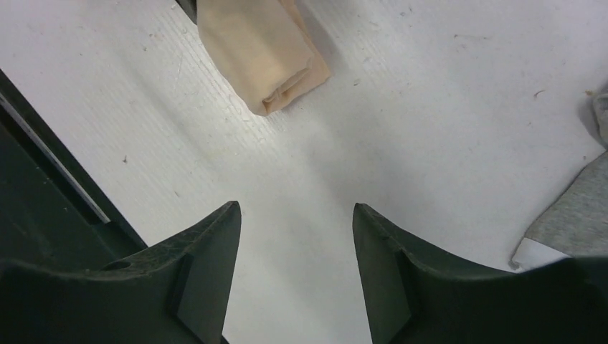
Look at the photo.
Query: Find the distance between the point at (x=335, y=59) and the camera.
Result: The camera is 21 centimetres from the point at (x=335, y=59).
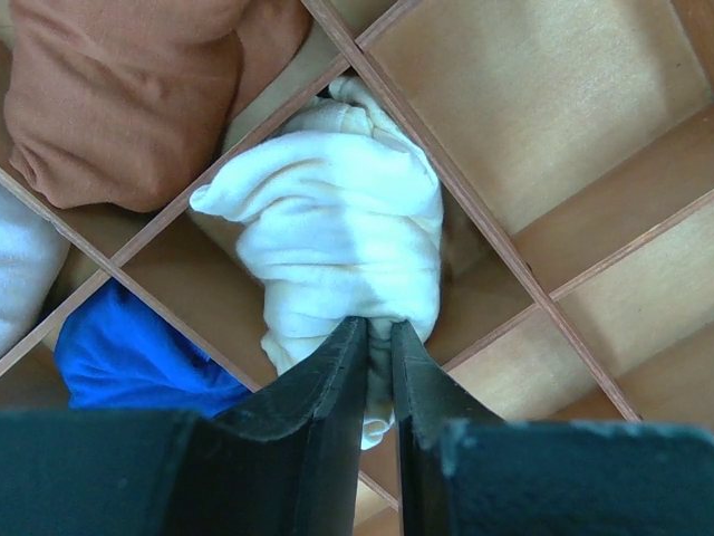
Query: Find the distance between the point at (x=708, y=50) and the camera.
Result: The camera is 14 centimetres from the point at (x=708, y=50).
